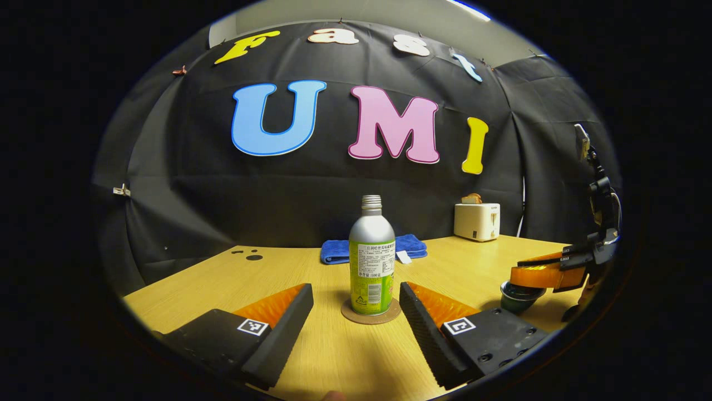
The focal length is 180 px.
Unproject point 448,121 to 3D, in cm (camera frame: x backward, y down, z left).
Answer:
(-59.4, -38.5, -38.6)

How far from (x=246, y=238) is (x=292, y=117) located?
0.503m

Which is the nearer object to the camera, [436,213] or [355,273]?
[355,273]

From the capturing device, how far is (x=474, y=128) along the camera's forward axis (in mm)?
609

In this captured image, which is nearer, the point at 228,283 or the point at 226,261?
the point at 228,283

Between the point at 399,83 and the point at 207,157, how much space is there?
0.784m

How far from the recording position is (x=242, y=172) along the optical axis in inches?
19.47

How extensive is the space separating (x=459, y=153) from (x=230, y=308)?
902mm

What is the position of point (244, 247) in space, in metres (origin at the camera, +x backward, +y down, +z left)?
(-0.568, 0.195, 0.427)

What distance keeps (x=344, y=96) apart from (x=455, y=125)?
47.4cm

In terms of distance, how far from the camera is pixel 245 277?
33.7 centimetres

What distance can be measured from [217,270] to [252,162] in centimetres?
39.2

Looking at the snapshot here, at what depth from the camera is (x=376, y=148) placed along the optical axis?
21.98 inches

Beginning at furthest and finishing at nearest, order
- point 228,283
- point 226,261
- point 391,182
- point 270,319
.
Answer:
point 391,182
point 226,261
point 228,283
point 270,319

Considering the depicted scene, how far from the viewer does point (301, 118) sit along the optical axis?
487mm

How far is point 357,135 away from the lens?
1.770 feet

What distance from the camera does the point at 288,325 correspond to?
0.257 feet

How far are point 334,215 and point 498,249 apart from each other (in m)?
0.594

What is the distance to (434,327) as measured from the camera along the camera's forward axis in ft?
0.229

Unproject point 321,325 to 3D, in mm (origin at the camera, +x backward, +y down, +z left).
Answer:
(-200, 205, 51)

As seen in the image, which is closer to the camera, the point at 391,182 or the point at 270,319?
the point at 270,319

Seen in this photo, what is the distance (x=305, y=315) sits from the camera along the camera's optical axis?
11.2cm

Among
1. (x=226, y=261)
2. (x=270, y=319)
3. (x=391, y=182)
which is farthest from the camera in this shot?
(x=391, y=182)
